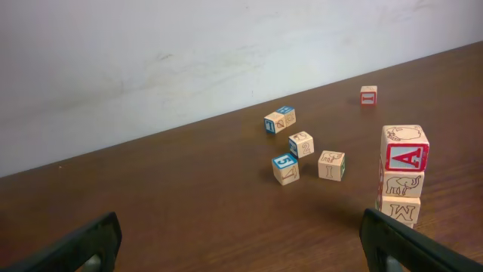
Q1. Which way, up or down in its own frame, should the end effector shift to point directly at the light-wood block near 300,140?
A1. down

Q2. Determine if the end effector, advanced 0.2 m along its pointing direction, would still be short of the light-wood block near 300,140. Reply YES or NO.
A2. YES

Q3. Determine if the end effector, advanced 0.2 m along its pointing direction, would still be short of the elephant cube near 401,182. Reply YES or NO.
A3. NO

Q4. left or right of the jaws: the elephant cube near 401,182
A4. right

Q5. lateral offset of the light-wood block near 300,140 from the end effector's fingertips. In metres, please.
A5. 0.095 m right

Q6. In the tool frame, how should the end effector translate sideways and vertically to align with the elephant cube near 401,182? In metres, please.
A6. 0.143 m right, 0.060 m down

